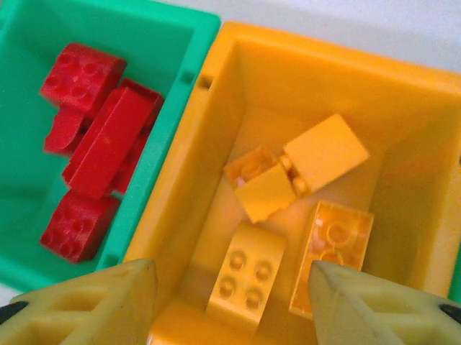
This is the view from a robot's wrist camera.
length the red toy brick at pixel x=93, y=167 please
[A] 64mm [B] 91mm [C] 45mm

[A]

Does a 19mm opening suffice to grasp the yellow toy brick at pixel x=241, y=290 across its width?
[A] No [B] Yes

[A]

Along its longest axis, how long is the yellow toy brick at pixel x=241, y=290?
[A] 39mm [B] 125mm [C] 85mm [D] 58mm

[D]

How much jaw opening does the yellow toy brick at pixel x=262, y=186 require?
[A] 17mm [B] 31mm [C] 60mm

[B]

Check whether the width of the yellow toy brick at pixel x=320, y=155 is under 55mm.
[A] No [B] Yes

[B]

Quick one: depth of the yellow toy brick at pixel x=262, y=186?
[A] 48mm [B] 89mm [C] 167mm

[C]

